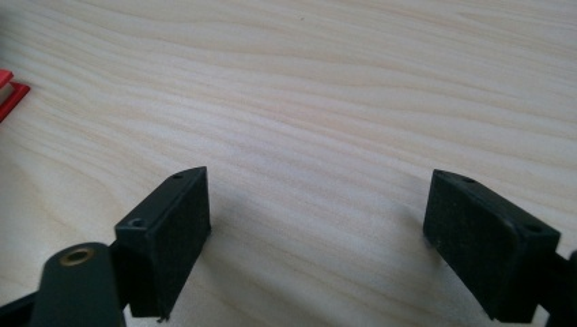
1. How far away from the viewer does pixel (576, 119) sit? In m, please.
0.126m
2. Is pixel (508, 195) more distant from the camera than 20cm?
Nope
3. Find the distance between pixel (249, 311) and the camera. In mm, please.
90mm
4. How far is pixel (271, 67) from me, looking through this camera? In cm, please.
14.2cm
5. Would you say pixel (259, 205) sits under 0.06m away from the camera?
Nope
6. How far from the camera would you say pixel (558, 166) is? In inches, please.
4.5in
